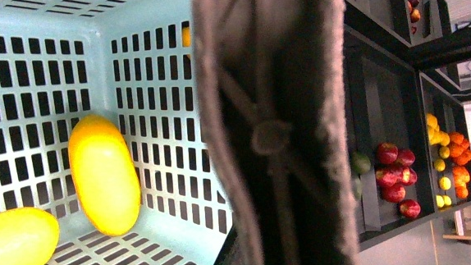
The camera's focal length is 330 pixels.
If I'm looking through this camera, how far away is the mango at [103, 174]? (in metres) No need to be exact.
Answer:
0.28
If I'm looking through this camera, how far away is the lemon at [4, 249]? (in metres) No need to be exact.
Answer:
0.24
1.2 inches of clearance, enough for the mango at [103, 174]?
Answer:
No.
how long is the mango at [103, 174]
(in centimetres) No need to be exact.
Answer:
11
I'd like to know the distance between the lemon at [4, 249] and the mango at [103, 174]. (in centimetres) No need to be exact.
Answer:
9
